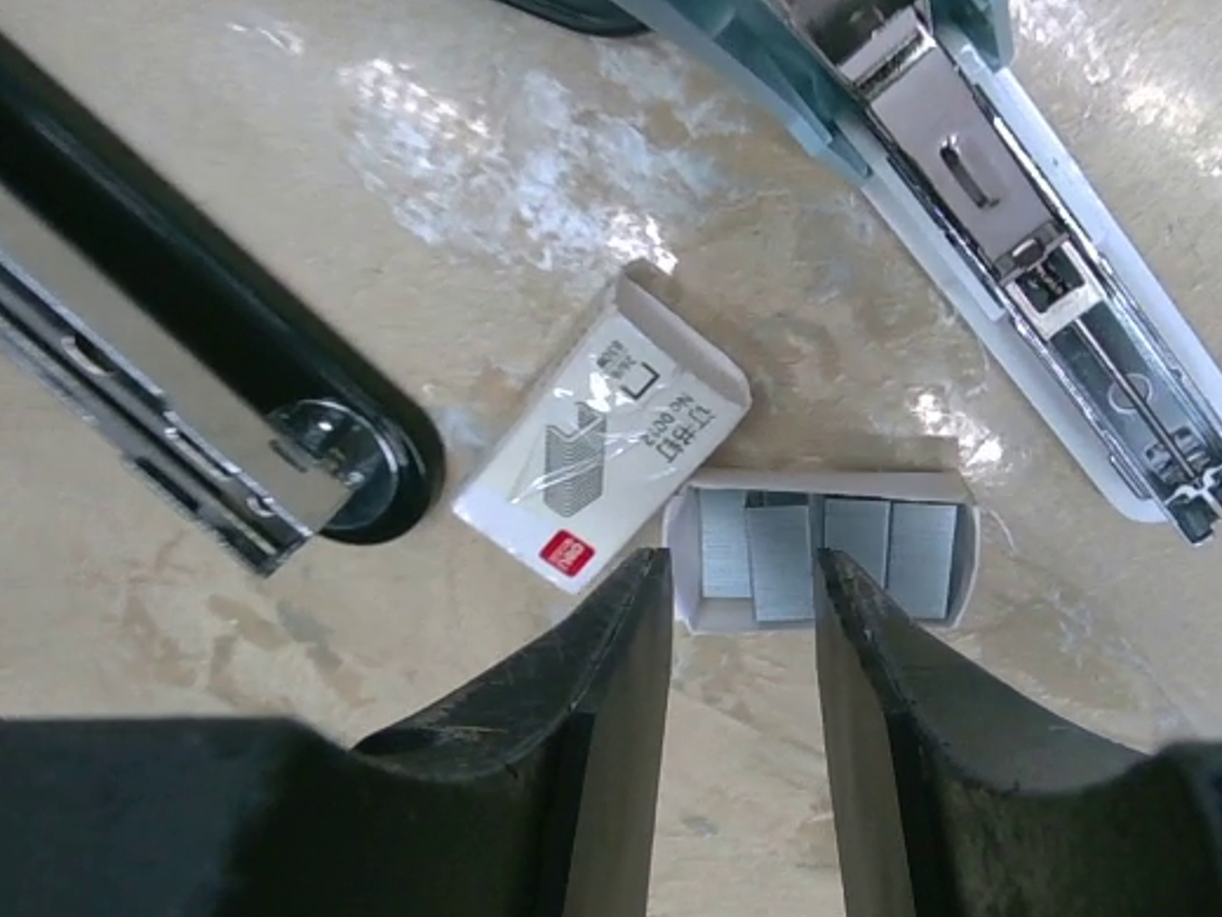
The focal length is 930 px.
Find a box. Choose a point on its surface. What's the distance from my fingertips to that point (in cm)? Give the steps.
Where the fingertips would meet: at (740, 570), depth ~ 14.9 cm
Box: at (645, 398), depth ~ 16.4 cm
Forward = object depth - fingertip depth = 16.4 - 14.9 = 1.5 cm
Right of the fingertips ~ -1.7 cm
Down from the fingertips ~ -2.9 cm
Straight-line distance = sqrt(forward**2 + right**2 + down**2) = sqrt(1.5**2 + (-1.7)**2 + (-2.9)**2) = 3.7 cm
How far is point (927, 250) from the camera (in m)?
0.16
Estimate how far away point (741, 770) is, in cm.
22.5
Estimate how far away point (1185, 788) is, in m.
0.03
